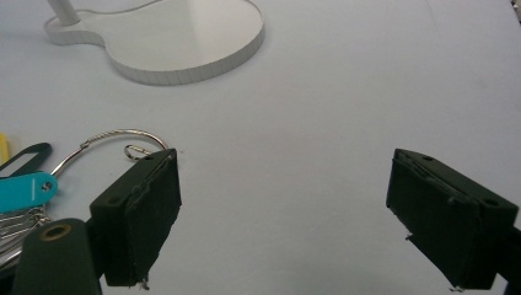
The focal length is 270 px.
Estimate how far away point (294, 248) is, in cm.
15.0
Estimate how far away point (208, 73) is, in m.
0.244
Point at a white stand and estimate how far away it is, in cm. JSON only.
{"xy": [166, 37], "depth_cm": 27.5}
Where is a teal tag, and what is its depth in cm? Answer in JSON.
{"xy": [28, 184], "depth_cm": 16.8}
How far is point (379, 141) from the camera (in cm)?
19.2
